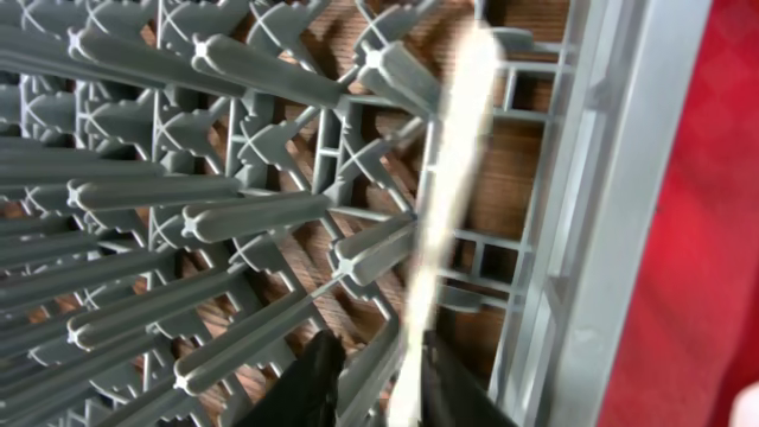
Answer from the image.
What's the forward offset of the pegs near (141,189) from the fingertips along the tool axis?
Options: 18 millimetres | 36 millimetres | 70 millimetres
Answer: 70 millimetres
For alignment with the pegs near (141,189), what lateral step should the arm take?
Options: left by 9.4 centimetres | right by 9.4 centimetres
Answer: left by 9.4 centimetres
